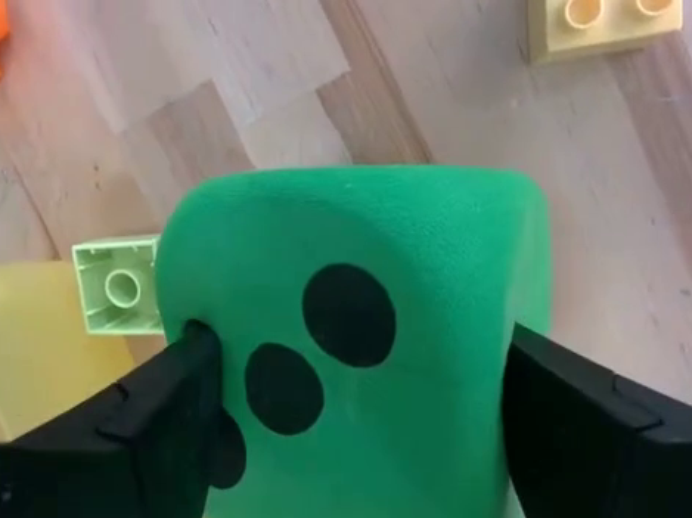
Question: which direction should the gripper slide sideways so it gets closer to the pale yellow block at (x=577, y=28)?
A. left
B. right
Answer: B

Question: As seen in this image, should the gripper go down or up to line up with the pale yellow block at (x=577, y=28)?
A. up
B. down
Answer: A

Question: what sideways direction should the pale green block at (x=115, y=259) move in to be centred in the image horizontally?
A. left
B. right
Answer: B

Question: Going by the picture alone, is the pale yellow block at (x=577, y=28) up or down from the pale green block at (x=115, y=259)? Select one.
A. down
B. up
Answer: B

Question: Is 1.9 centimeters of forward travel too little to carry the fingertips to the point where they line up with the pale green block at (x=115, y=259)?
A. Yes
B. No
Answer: A

